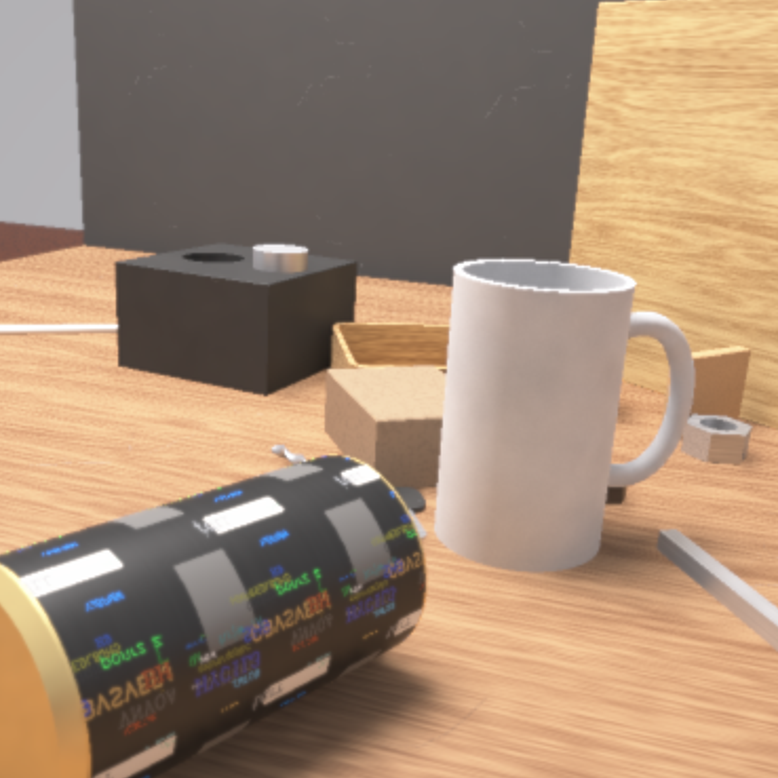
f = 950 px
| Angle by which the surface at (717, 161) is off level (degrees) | 90 |
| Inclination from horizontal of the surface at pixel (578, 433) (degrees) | 90 |
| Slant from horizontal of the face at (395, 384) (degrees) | 0 |
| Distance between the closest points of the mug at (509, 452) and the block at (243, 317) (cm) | 18.6 |
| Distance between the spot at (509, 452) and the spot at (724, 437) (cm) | 19.3 |
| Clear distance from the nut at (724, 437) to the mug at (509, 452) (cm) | 10.1 |
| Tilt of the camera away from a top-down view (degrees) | 73 |
